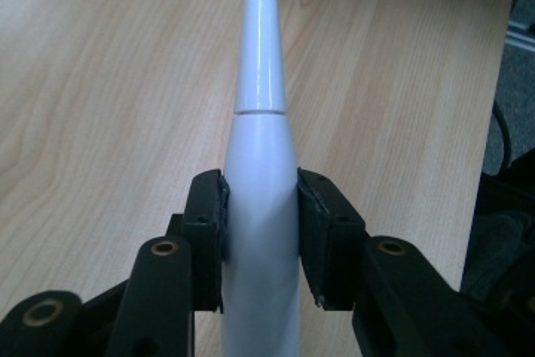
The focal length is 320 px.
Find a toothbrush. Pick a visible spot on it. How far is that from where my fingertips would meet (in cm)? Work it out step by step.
Where the fingertips would meet: at (252, 200), depth ≈ 11.4 cm
Toothbrush: at (260, 272), depth ≈ 9.0 cm
Ahead = object depth − fingertip depth = 9.0 − 11.4 = -2.4 cm
Right of the fingertips ≈ 0.1 cm
Down from the fingertips ≈ 1.9 cm
Straight-line distance = √(ahead² + right² + down²) = √((-2.4)² + 0.1² + 1.9²) = 3.1 cm
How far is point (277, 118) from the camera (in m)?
0.093
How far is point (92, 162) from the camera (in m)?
0.184
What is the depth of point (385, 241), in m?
0.073
